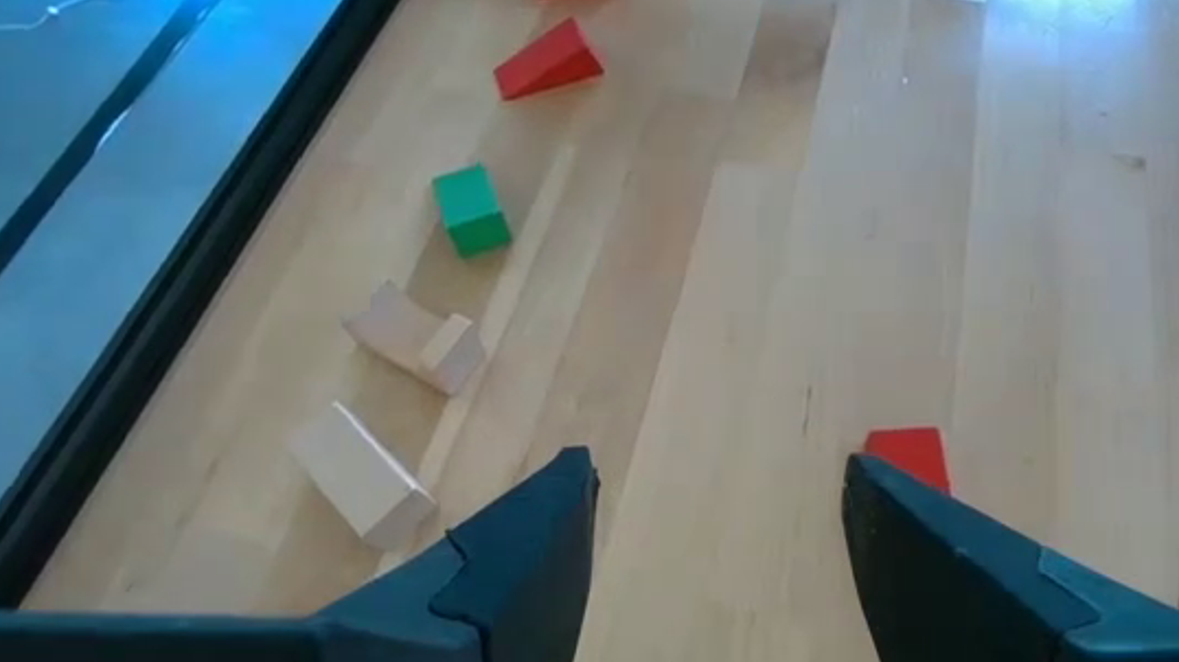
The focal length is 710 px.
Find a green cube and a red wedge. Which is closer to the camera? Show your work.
Green cube: pixel (472, 207), depth ≈ 37.8 cm
Red wedge: pixel (551, 60), depth ≈ 43.9 cm
Compare the depths: 37.8 < 43.9
Closer: green cube
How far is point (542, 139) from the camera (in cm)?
42.7
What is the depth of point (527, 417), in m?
0.341
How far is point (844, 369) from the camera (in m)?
0.348
